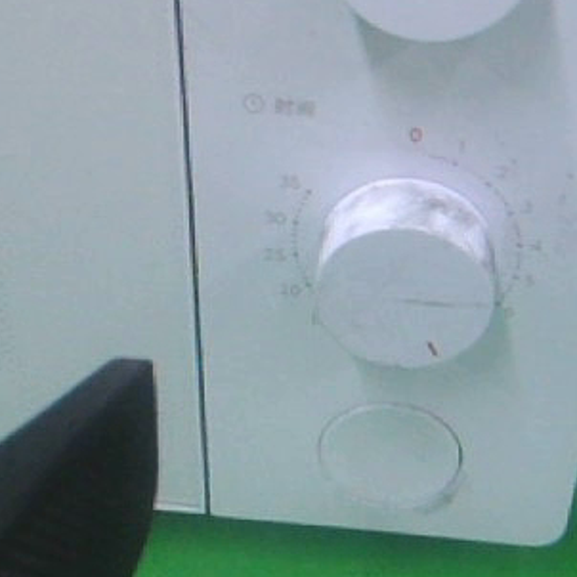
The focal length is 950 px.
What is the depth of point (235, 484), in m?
0.247
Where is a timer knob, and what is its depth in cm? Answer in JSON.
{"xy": [409, 272], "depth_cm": 18.8}
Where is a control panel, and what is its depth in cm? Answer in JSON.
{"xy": [449, 106], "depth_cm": 18.6}
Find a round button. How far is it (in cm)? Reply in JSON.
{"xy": [383, 453], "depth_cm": 23.8}
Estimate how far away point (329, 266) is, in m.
0.188
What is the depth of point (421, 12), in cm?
16.0
